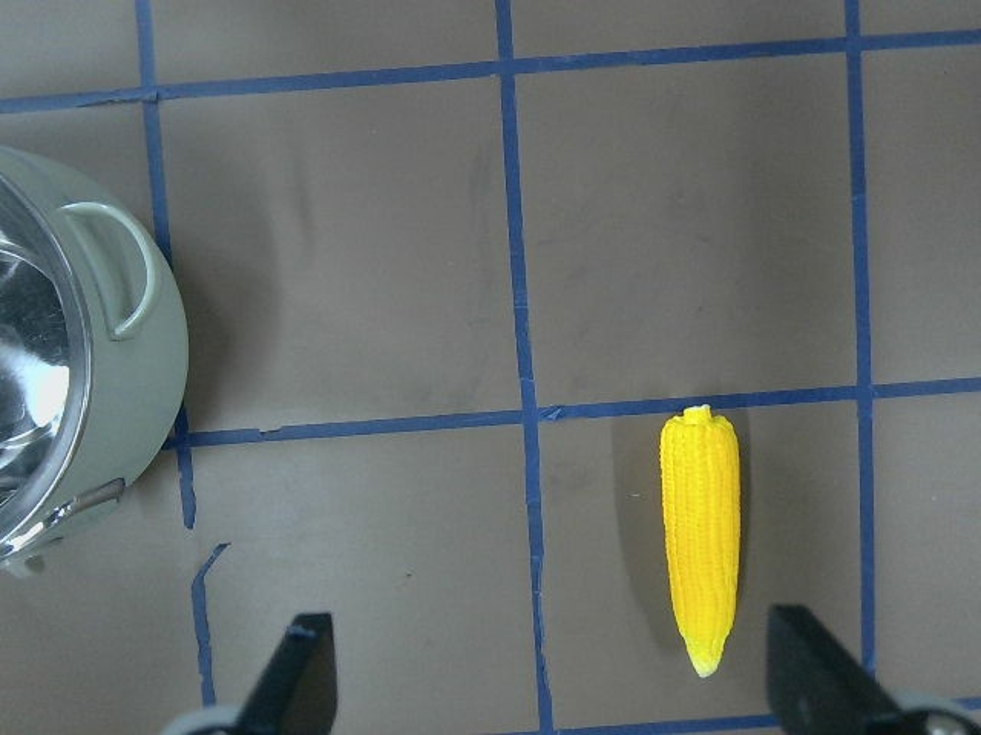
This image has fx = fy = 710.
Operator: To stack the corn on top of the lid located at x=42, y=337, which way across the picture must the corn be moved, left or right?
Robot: Left
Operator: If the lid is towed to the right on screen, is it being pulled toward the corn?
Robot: Yes
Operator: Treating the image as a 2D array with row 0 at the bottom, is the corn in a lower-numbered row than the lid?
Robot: Yes
